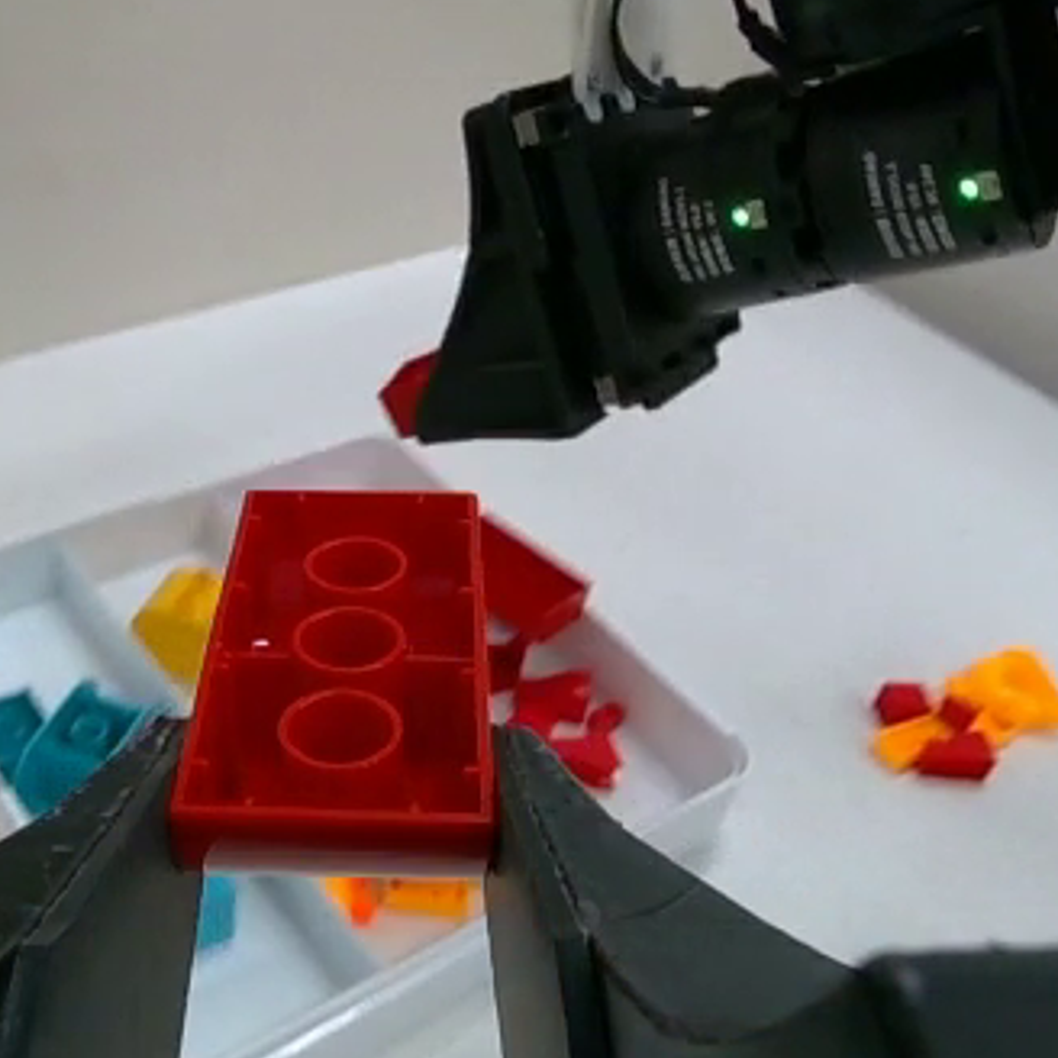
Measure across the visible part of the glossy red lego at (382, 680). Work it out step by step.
Real size ~ 3.0 cm
Endpoints: (201, 680), (488, 680)
Size in the image = 488 - 201 = 287 px
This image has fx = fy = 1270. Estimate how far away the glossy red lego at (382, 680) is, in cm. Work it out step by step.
Depth = focal length * real size / size in the image = 1270 * 3.0 / 287 = 13.3 cm
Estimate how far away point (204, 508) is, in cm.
60.7
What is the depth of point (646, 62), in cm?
36.0
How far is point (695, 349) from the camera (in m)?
0.386
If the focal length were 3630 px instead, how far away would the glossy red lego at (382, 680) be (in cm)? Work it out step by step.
Depth = focal length * real size / size in the image = 3630 * 3.0 / 287 = 37.9 cm
